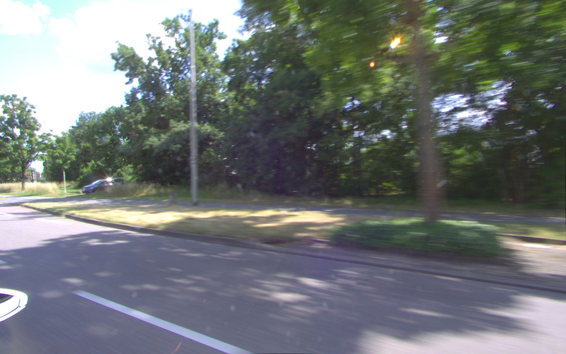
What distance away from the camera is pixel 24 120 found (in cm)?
4106

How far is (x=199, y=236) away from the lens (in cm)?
790

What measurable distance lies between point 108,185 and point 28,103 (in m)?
24.0

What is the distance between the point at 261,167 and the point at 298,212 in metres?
6.99

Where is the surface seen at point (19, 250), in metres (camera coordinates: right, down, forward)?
(-6.04, 1.51, 6.63)

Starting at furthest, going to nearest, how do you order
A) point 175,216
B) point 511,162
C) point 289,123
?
1. point 289,123
2. point 511,162
3. point 175,216

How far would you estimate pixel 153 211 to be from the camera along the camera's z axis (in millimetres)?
12442

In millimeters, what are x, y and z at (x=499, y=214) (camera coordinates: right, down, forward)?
(7669, 1103, 10266)

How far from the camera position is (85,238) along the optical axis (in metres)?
8.17

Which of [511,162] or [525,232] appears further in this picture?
[511,162]

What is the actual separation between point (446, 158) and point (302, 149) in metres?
7.61

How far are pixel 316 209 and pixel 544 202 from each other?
8721 millimetres

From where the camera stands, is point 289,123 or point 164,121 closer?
point 289,123

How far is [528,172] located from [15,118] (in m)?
55.2

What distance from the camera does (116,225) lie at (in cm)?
1040

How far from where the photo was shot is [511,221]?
881 centimetres

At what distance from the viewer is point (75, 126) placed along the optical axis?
6560cm

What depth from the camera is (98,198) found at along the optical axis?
2239 centimetres

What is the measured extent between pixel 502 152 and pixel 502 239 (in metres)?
7.27

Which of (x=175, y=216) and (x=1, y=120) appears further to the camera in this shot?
(x=1, y=120)

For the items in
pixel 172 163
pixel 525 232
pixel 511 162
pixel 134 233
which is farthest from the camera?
pixel 172 163

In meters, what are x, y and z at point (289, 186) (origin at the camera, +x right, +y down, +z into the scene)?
(0.40, 0.24, 18.12)

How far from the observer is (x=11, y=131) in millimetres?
39436
